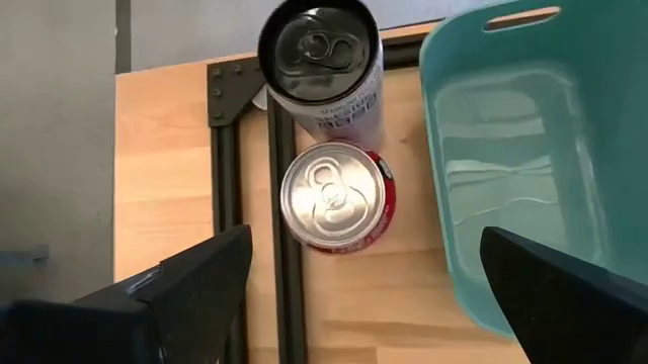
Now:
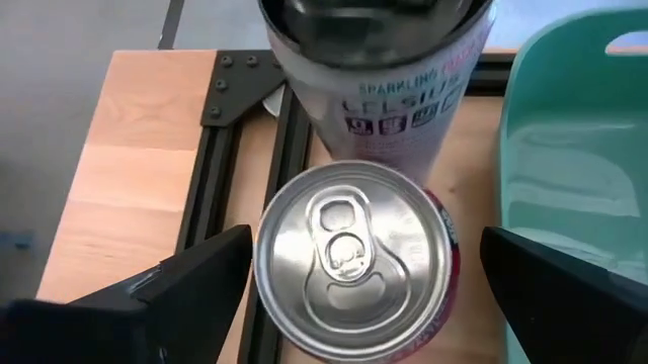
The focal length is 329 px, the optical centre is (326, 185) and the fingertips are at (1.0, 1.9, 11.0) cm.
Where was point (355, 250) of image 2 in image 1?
[336, 191]
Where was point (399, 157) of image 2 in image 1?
[352, 134]
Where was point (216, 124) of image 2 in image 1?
[220, 124]
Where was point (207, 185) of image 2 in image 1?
[225, 171]
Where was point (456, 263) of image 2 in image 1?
[390, 188]
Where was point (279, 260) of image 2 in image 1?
[296, 204]
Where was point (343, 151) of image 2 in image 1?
[320, 136]
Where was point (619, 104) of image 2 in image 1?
[511, 58]
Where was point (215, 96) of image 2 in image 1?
[214, 102]
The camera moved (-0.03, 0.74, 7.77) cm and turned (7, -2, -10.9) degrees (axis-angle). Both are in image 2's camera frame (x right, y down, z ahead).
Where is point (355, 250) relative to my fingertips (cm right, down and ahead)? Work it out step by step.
In image 1: (336, 191)
Lens distortion: small
Without the rotation = (336, 191) rotated by (-7, 2, 10.9) degrees = (342, 234)
Shift in y = 234 - 250 = -16 px
Pixels from centre = 234 - 185 = 49 px
Depth = (focal length × move down - pixels from centre × move ahead) / shift = (329 × 0.74 - 49 × 7.77) / (-16) = (243.46 - 380.73) / (-16) = -137.27 / (-16) = 8.6 cm
Right of the camera = (x - centre x) × depth / focal length = (355 - 326) × 8.6 / 329 = 0.8 cm
Down from the camera = (y - centre y) × depth / focal length = (250 - 185) × 8.6 / 329 = 1.7 cm
Offset = (right, down, depth) - fingertips = (0.8, 1.7, 8.6) - (1.0, 1.9, 11.0) = (-0.2, -0.2, -2.4) cm
Between the fingers? yes
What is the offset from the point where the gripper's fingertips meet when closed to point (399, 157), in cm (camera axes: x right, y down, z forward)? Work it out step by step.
In image 1: (352, 134)
Lens distortion: small, but the shift is too small to rely on once the turn is undone
Estimated depth ≈ 11.2 cm
Right of the camera = (x - centre x) × depth / focal length = (399 - 326) × 11.2 / 329 = 2.5 cm
Down from the camera = (y - centre y) × depth / focal length = (157 - 185) × 11.2 / 329 = -1.0 cm
Offset = (right, down, depth) - fingertips = (2.5, -1.0, 11.2) - (1.0, 1.9, 11.0) = (1.5, -2.9, 0.2) cm
Between the fingers? no
